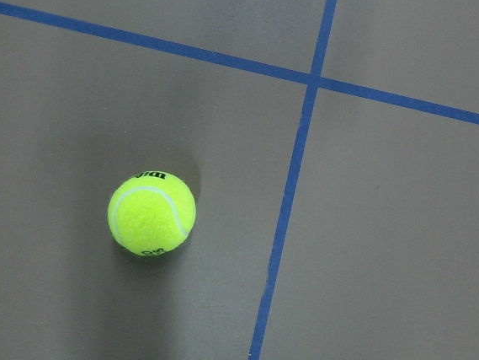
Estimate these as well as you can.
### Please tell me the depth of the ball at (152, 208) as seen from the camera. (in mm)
Approximately 293 millimetres

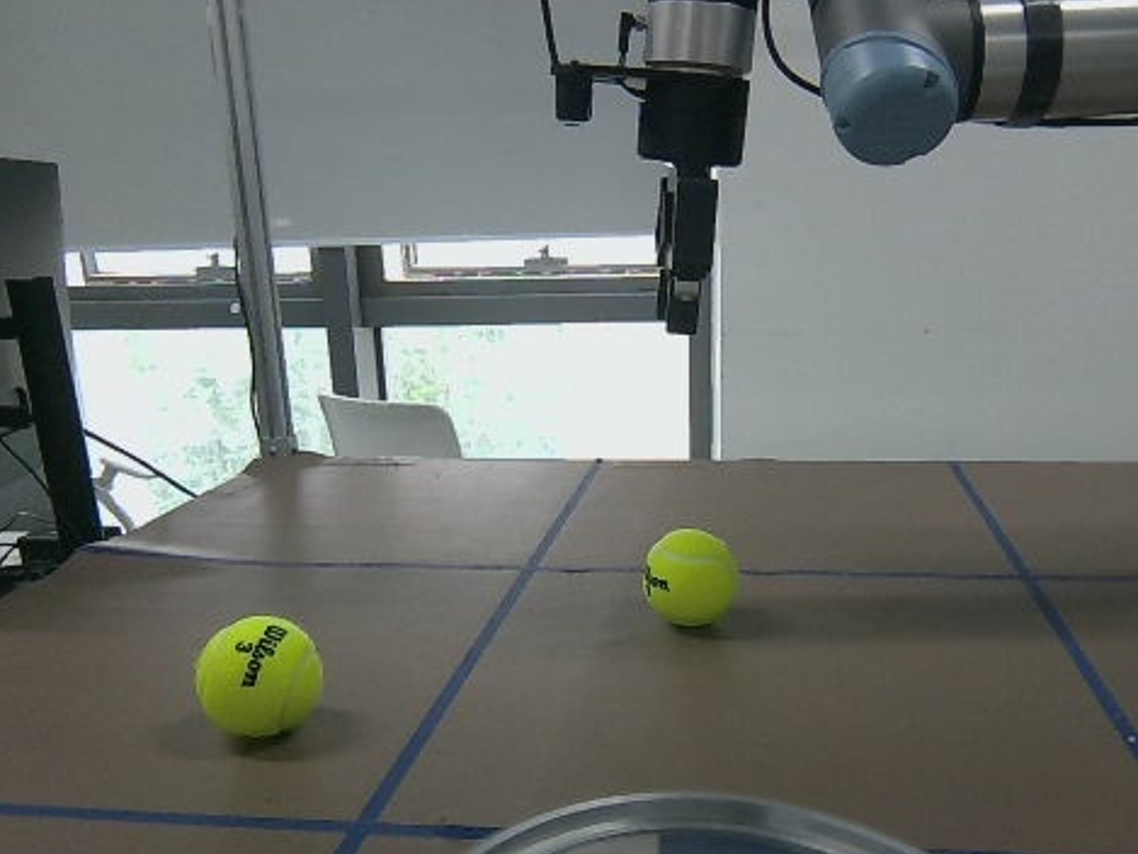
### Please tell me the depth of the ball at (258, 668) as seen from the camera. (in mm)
Approximately 620 millimetres

